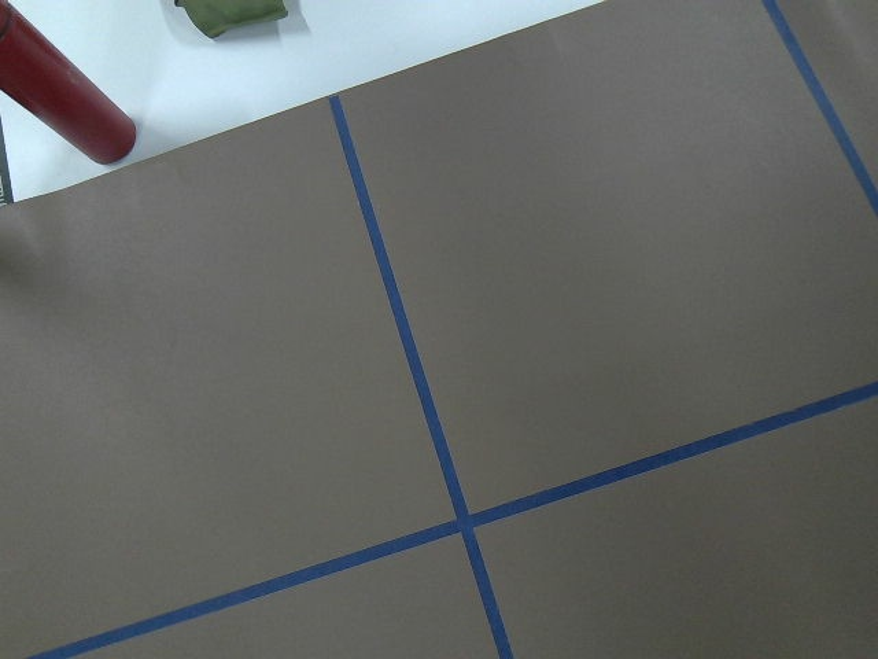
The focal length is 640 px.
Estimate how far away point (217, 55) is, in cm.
73.3
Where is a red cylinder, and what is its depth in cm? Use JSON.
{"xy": [37, 76], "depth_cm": 58.9}
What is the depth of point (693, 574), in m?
0.475
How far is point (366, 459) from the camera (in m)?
0.517
